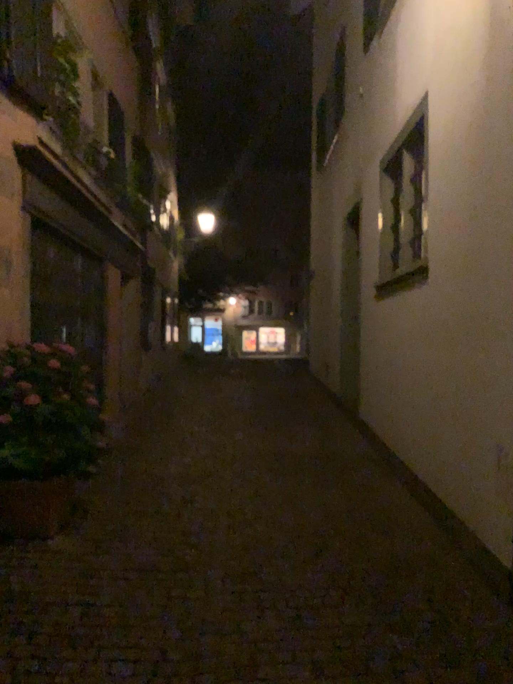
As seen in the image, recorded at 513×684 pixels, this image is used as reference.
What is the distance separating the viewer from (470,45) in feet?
11.2

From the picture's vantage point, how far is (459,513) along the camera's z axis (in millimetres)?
3627

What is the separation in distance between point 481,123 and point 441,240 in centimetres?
90

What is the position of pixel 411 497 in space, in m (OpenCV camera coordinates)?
(1.21, 1.26, 4.46)

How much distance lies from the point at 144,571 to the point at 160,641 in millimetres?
687

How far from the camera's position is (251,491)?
4781mm

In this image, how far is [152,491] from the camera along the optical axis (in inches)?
187

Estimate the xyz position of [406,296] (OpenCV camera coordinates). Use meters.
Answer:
(1.30, -0.33, 4.98)

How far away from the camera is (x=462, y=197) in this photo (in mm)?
3617

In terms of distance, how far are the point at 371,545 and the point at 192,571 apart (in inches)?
45.0

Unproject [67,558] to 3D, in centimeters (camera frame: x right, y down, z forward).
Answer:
(-114, 135, 347)

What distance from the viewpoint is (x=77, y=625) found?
279 cm

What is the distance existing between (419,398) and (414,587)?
5.65 feet

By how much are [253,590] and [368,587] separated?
0.62m

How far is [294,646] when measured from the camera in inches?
104

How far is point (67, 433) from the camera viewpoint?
3.93 metres

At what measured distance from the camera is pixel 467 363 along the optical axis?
11.5ft
